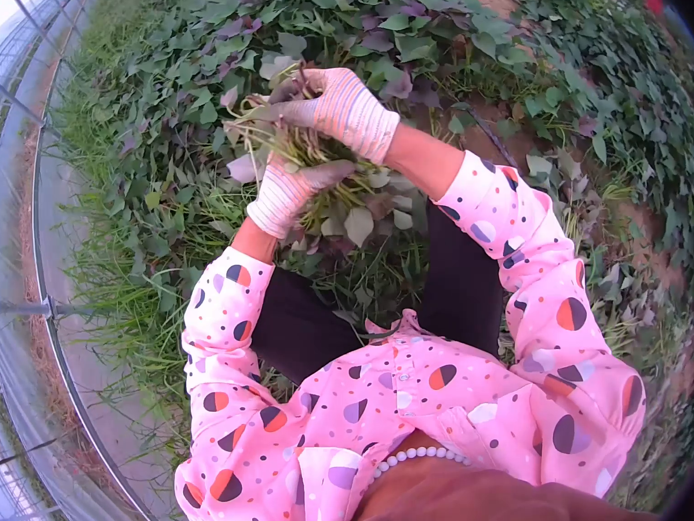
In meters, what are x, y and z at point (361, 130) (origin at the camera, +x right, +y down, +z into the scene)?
(0.015, -0.120, 0.240)

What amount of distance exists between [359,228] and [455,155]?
21.9 cm

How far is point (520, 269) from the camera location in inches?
10.39

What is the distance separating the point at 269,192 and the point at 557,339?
0.330 m

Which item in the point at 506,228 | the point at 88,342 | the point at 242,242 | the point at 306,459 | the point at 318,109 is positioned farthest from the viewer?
the point at 88,342

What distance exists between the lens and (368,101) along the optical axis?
0.235 m

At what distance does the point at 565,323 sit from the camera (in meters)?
0.186

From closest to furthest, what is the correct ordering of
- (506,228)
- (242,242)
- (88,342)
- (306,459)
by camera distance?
(306,459) < (506,228) < (242,242) < (88,342)

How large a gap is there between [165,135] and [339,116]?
752 millimetres

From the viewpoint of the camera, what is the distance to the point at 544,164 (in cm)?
66.1

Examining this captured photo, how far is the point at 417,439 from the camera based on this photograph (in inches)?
7.34

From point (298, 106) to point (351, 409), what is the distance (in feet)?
0.992

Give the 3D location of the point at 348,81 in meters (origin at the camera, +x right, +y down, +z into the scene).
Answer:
(0.005, -0.172, 0.230)

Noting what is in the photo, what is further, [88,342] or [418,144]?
[88,342]

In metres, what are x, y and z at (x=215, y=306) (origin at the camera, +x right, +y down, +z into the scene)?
(-0.161, 0.058, 0.317)

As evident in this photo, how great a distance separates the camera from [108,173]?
0.653 metres

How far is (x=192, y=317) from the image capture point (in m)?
0.322

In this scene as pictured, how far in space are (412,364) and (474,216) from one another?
0.178 meters

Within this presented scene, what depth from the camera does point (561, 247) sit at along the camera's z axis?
23.3 cm

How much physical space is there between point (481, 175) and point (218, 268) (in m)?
0.321

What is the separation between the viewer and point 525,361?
206 mm

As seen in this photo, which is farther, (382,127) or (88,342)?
(88,342)

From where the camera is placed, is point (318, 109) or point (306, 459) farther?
point (318, 109)
